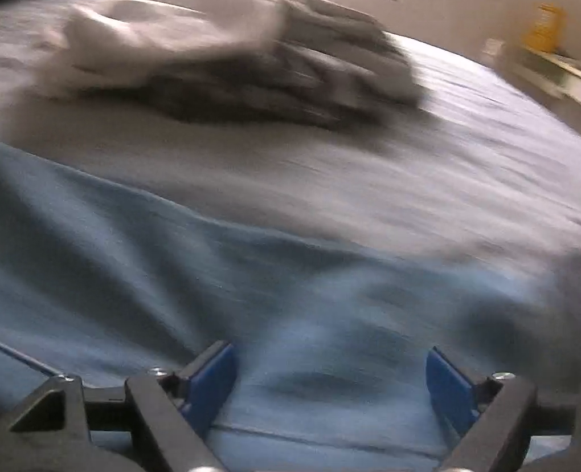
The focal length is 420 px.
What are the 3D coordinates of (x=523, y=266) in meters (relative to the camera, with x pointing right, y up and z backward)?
(0.146, -0.018, -0.240)

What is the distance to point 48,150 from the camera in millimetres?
235

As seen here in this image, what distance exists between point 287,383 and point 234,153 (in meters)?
0.178

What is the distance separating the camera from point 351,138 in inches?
13.86

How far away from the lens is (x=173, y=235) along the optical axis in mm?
186

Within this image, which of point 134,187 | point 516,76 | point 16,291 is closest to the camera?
point 16,291

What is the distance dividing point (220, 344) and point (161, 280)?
5.6 centimetres

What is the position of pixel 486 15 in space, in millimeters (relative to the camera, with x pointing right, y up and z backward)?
(979, 1165, -1835)

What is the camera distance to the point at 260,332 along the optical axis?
157mm

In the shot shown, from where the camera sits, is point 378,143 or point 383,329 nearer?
point 383,329

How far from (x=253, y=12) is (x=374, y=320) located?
0.305m

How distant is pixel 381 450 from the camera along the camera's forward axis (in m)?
0.109

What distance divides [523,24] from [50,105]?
7.560 ft

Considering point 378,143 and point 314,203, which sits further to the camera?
point 378,143

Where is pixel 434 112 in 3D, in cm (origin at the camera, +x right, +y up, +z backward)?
(18.0, 16.1, -50.8)

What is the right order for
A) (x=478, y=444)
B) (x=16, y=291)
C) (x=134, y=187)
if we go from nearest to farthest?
(x=478, y=444) < (x=16, y=291) < (x=134, y=187)

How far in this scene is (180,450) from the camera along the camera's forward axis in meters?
0.065

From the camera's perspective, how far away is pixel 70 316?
5.65 inches

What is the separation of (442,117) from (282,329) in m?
0.436

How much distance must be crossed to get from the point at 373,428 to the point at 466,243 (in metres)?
0.164

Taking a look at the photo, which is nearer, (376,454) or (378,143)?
(376,454)

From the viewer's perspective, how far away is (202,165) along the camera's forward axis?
0.843 ft

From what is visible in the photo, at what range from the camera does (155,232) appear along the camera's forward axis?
0.606 ft
